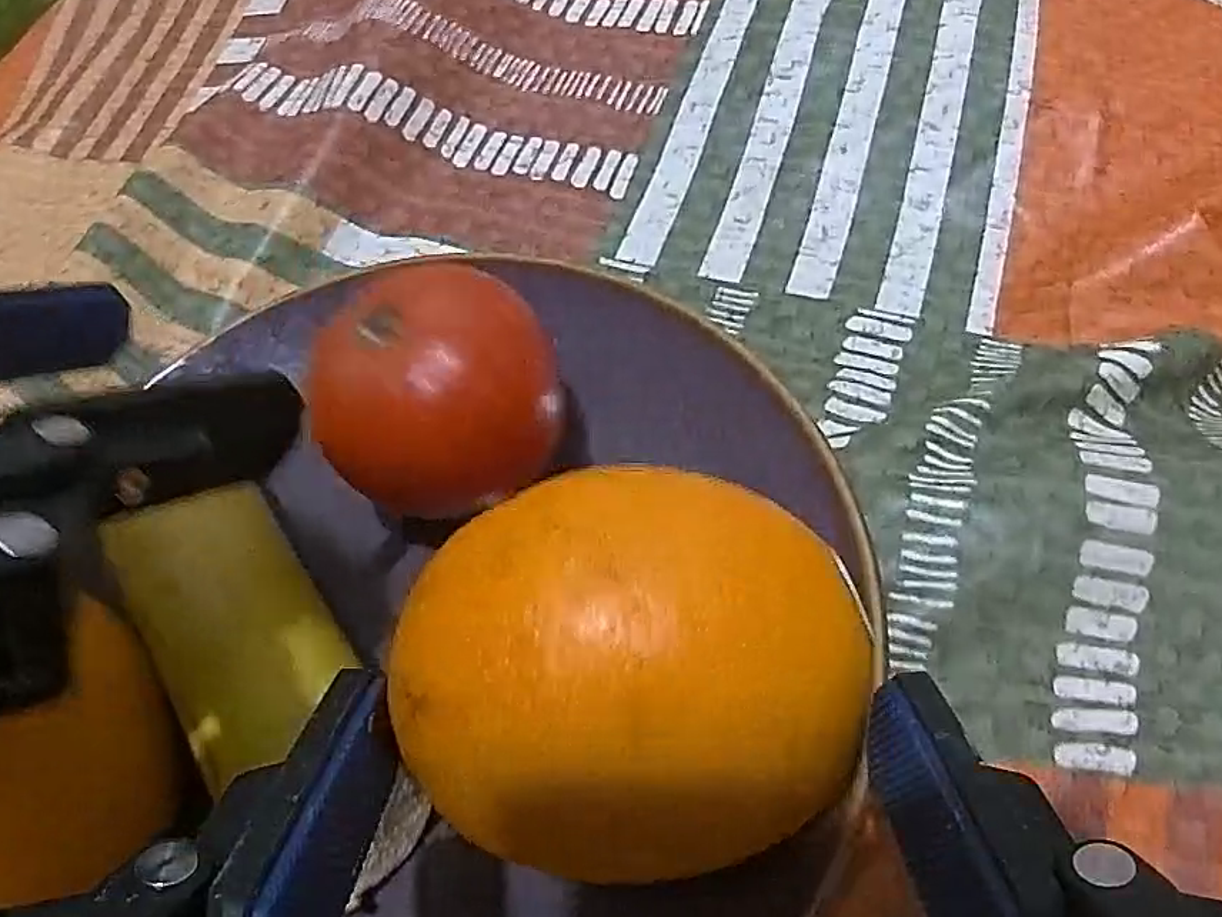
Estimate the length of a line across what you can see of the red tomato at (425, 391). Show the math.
Physical size ≈ 4.8 cm
Opposite edges: (320, 448), (544, 328)
Size in pixels = √((544 - 320)² + (448 - 328)²) = 254 px
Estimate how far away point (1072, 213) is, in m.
0.209
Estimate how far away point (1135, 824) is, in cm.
12.4
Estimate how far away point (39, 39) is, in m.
0.320
